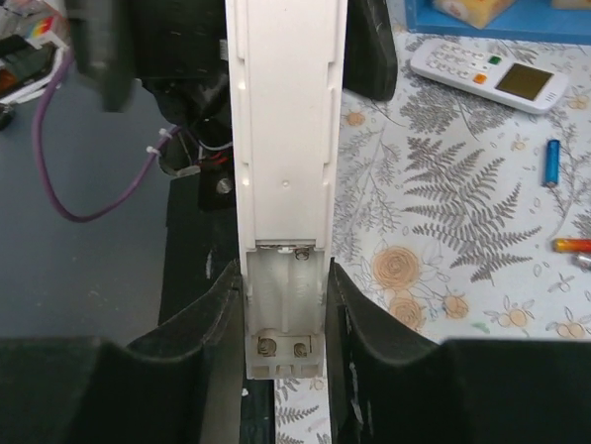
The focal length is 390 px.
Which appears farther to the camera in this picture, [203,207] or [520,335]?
[203,207]

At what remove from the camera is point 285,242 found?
0.398 feet

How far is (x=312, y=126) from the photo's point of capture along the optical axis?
0.107 meters

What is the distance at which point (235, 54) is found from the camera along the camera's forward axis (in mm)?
99

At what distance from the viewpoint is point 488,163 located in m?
0.352

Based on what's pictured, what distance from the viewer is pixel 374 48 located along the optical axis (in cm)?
12.5

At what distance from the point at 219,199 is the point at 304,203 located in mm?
327

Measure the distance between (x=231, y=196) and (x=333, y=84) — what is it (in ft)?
1.095

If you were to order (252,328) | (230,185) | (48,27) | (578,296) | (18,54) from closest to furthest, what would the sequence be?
1. (252,328)
2. (578,296)
3. (230,185)
4. (48,27)
5. (18,54)

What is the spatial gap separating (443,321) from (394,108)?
0.737 feet

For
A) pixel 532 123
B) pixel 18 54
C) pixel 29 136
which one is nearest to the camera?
pixel 532 123

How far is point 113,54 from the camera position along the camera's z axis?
4.00 inches

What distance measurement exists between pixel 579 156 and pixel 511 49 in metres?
0.142

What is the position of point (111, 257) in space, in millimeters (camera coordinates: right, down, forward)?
(-214, 41, 448)

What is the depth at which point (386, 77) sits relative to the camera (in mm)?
122

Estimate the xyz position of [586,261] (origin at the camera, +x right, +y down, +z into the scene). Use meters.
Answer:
(0.215, 0.029, 0.286)

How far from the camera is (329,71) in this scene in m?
0.102

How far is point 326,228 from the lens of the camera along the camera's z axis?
0.119m

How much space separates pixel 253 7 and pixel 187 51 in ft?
0.268

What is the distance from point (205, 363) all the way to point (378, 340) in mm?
34

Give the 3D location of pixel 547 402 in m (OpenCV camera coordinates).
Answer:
(0.020, 0.015, 0.031)

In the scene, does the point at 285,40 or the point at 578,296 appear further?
the point at 578,296

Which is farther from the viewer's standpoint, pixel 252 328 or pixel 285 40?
pixel 252 328
